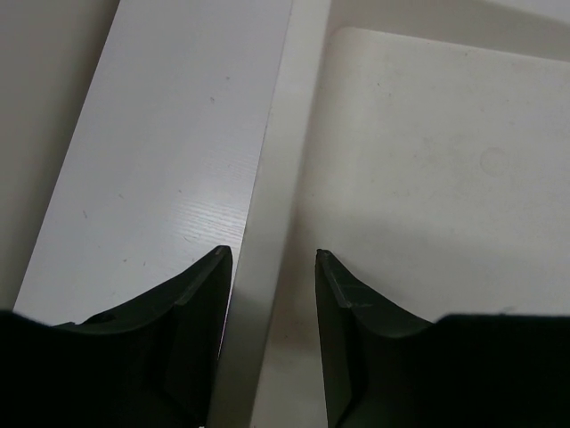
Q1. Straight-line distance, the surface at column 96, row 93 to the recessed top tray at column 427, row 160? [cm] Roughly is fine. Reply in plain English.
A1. Roughly 41 centimetres.

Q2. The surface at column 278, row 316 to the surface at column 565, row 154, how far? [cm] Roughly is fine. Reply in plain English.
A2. Around 14 centimetres.

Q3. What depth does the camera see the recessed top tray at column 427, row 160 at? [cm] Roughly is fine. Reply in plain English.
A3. Around 15 centimetres.

